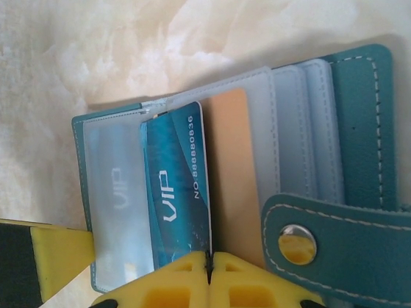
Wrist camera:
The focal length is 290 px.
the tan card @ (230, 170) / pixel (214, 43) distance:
53 millimeters
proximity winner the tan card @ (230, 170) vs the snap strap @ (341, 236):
the snap strap
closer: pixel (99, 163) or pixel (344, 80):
pixel (344, 80)
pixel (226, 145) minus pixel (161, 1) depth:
-37 millimeters
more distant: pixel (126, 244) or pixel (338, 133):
pixel (126, 244)
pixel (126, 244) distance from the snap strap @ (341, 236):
110 millimeters
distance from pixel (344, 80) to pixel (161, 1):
93 millimeters
